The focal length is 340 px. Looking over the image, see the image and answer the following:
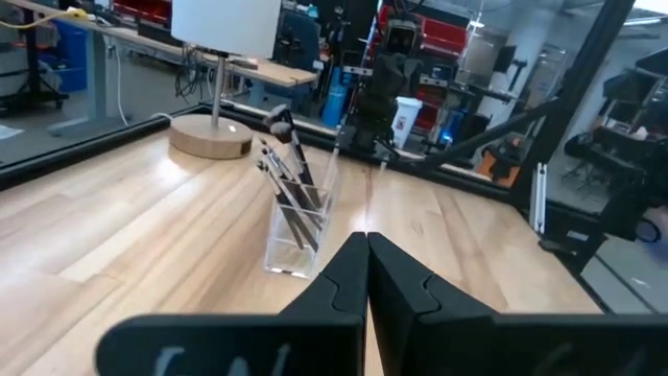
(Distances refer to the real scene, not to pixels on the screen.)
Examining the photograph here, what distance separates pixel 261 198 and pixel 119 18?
7.356 feet

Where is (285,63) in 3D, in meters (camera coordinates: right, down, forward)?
(-0.383, -0.952, 2.517)

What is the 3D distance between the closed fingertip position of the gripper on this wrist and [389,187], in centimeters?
55.0

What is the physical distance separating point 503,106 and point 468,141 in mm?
3315

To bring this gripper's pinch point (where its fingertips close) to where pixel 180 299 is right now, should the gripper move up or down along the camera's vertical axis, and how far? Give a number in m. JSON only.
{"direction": "down", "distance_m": 0.074}

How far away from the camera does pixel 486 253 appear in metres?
0.515

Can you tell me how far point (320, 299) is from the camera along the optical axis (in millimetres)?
64

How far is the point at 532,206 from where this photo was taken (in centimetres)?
68.3

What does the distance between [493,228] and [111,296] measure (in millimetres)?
577

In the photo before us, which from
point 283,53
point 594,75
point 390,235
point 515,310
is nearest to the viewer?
point 515,310

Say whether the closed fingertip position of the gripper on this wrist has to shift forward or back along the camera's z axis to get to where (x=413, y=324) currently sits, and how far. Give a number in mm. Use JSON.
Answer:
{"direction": "back", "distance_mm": 48}

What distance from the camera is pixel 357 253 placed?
8.7 cm

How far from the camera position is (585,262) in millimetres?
766

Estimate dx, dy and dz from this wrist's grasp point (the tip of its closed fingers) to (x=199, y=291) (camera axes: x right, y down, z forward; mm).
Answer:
(-133, 72, 192)

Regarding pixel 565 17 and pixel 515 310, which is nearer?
pixel 515 310

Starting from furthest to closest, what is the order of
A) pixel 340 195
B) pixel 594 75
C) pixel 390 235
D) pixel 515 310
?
pixel 594 75 > pixel 340 195 > pixel 390 235 > pixel 515 310

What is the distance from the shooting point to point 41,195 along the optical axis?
0.359 meters

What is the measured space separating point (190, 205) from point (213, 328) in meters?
0.422

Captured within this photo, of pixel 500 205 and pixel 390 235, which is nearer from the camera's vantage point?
pixel 390 235

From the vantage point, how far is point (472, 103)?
11.789ft

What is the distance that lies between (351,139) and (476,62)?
3.536 meters

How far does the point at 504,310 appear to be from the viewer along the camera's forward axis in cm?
39.5

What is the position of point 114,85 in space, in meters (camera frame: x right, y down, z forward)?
(-1.747, -0.830, 2.629)

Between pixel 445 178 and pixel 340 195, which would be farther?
pixel 445 178

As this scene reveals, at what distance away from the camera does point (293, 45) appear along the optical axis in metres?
2.594

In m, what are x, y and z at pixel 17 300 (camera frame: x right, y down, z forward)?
(-0.237, 0.081, 0.249)

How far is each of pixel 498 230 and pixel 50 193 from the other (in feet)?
2.147
